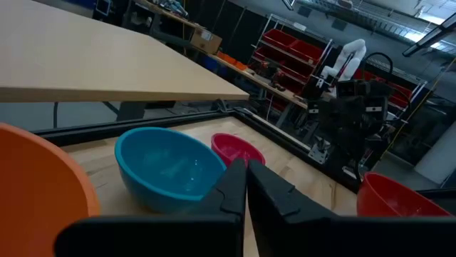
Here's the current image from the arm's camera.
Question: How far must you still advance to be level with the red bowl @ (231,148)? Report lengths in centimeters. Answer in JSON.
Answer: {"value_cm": 34.9}

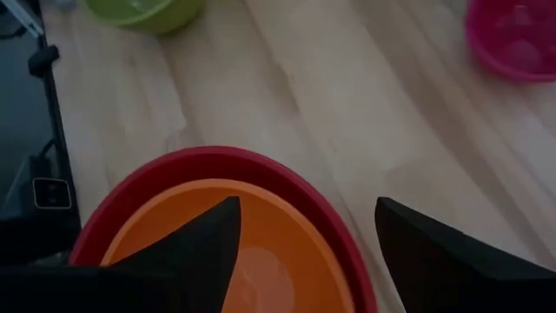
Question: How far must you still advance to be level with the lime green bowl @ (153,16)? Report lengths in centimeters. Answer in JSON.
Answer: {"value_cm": 29.0}

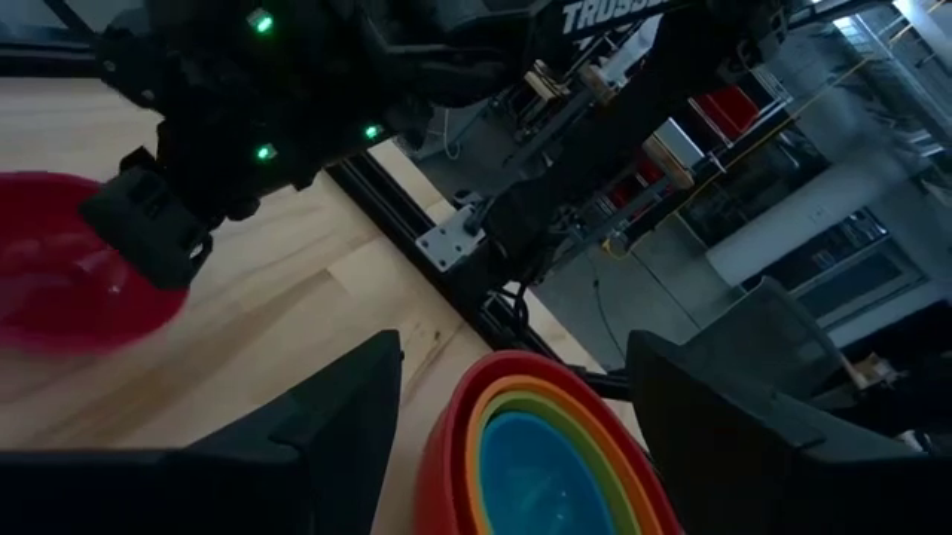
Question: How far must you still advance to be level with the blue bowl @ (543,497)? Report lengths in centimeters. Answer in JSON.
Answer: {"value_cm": 22.4}

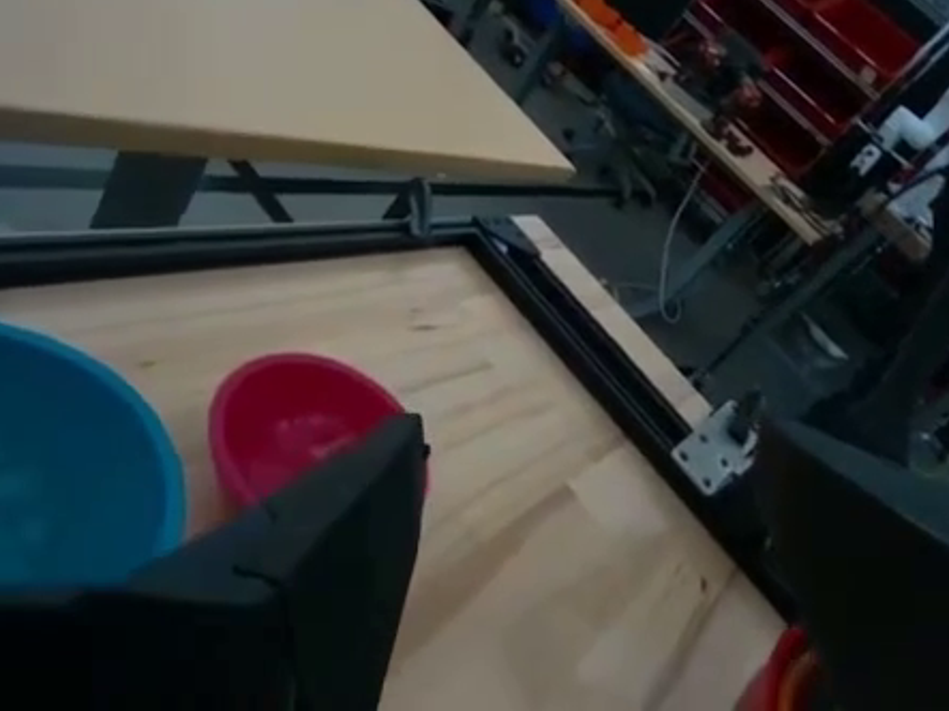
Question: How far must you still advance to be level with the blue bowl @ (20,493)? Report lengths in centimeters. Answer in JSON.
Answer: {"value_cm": 14.1}

